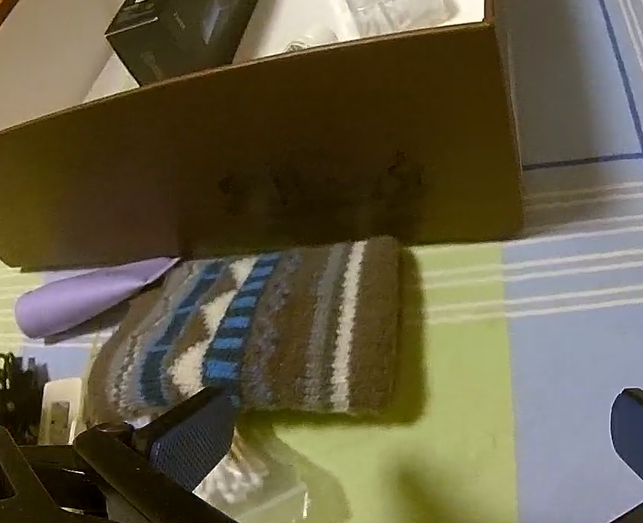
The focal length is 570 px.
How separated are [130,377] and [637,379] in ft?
0.667

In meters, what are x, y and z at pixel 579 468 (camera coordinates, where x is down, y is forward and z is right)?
(0.079, 0.191, 0.094)

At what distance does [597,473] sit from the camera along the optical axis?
188 millimetres

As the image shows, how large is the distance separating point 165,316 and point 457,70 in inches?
6.49

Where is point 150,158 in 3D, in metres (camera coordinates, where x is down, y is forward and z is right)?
(-0.042, 0.233, -0.073)

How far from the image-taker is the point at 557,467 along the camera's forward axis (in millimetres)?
195

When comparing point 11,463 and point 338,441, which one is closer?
point 11,463

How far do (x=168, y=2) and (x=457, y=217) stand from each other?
0.715ft

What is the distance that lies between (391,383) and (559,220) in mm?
108

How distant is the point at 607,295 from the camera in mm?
220

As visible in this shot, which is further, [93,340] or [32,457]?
[93,340]

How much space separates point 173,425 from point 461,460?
140mm

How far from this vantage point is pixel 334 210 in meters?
0.249

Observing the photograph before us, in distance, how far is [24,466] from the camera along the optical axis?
0.075 m

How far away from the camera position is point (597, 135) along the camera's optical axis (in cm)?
25.9

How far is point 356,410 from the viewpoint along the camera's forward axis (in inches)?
8.40

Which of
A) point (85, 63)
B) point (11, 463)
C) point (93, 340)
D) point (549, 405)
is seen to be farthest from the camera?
point (85, 63)

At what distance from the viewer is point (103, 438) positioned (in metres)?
0.090

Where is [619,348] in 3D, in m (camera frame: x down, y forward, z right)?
(0.036, 0.208, 0.118)

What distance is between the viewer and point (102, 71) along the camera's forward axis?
1.501 feet

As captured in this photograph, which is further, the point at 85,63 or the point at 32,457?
the point at 85,63

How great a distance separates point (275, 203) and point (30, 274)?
0.731 ft

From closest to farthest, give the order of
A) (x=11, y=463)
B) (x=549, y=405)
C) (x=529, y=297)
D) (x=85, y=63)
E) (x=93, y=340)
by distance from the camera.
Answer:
1. (x=11, y=463)
2. (x=549, y=405)
3. (x=529, y=297)
4. (x=93, y=340)
5. (x=85, y=63)
